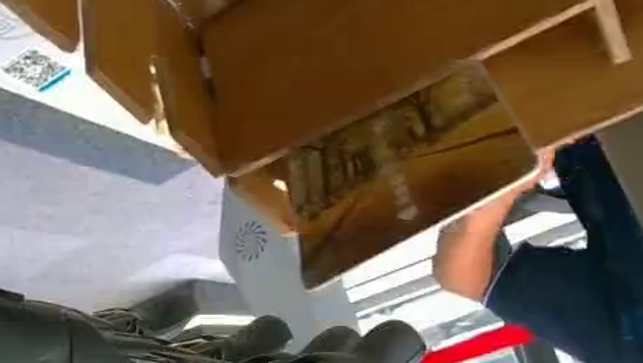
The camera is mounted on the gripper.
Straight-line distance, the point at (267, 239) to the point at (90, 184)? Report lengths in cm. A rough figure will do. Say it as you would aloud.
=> ninety-one centimetres
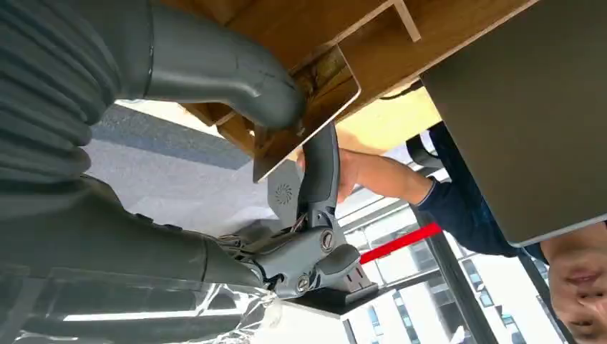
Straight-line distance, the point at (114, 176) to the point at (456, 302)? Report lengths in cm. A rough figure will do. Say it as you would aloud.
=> three hundred twelve centimetres
